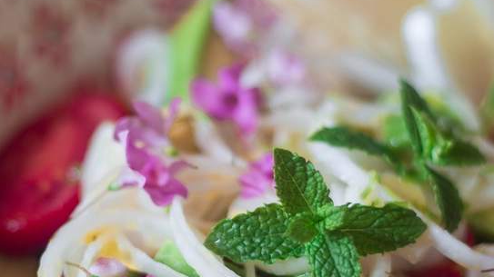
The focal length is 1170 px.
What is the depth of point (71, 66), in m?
0.303
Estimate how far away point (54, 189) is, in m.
0.268
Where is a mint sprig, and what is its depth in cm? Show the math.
Pixel: (314, 227)
Edge pixels: (219, 221), (418, 235)
Size in pixels = sqrt((418 - 219)^2 + (235 - 221)^2) = 199 px
Real size: about 3.7 cm
Depth = focal length * real size / size in pixels = 1170 * 3.7 / 199 = 21.8 cm
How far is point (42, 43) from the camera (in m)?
0.293
